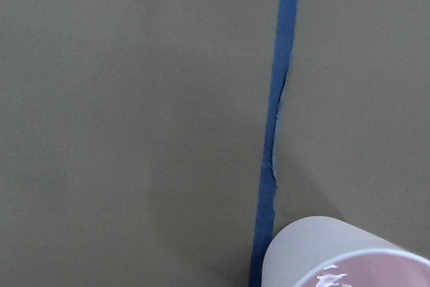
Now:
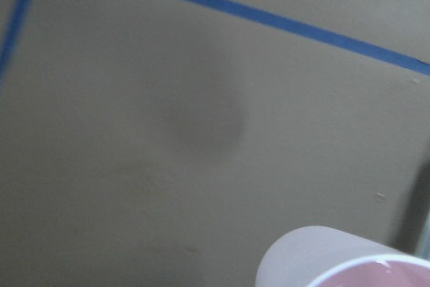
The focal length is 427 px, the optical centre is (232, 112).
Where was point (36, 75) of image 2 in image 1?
[327, 82]
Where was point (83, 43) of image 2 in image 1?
[381, 27]
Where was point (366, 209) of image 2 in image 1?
out of view
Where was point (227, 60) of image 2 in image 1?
out of view
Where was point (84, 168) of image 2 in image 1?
[411, 196]
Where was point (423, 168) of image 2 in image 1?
out of view
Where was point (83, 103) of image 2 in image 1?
[394, 108]
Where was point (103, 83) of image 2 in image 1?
[416, 76]
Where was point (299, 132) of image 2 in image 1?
out of view
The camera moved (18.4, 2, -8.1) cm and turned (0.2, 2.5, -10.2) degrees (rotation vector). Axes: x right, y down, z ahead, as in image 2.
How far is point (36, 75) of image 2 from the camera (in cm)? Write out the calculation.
In image 1: (327, 82)
Lens distortion: small
With the camera's turn undone = (327, 82) rotated by (-0.2, -2.5, 10.2) degrees = (311, 99)
Disparity in x = 311 - 36 = 275 px
Pixels from centre = 311 - 232 = 79 px
Depth = (focal length * move right - pixels from centre * move ahead) / disparity = (427 * 18.4 - 79 * (-8.1)) / 275 = (7856.8 - (-639.9)) / 275 = 8496.7 / 275 = 30.9 cm
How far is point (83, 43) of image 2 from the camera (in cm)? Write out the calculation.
In image 1: (381, 27)
Lens distortion: small
With the camera's turn undone = (381, 27) rotated by (-0.2, -2.5, 10.2) degrees = (373, 55)
Disparity in x = 373 - 83 = 290 px
Pixels from centre = 373 - 232 = 141 px
Depth = (focal length * move right - pixels from centre * move ahead) / disparity = (427 * 18.4 - 141 * (-8.1)) / 290 = (7856.8 - (-1142.1)) / 290 = 8998.9 / 290 = 31.0 cm
